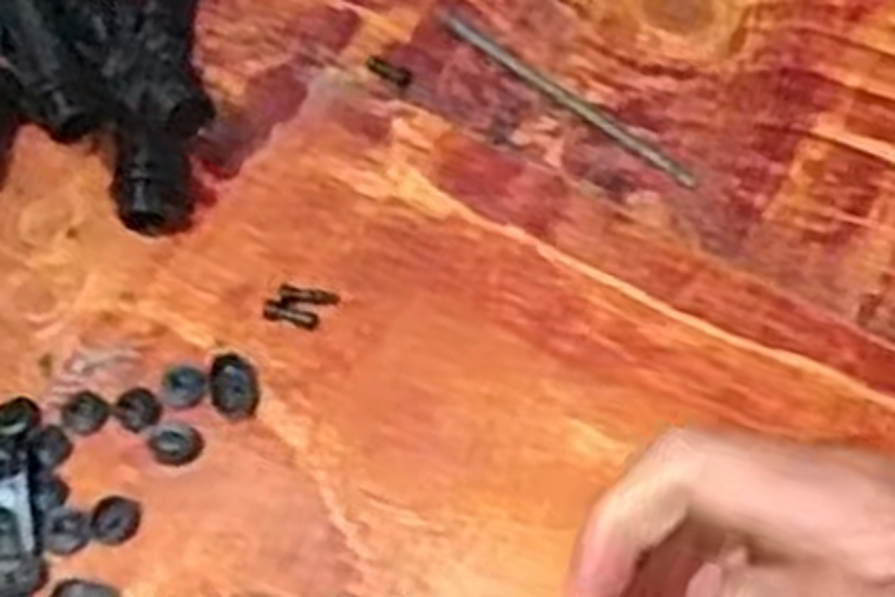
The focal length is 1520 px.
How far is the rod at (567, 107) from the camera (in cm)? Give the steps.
Endpoints: (439, 16), (693, 184)
True span ≈ 11.0 cm
Span in pixels = √((693 − 439)² + (184 − 16)²) = 305 px
Distance from the camera = focal length × true span ÷ span in pixels = 1520 × 11.0 ÷ 305 = 54.8 cm
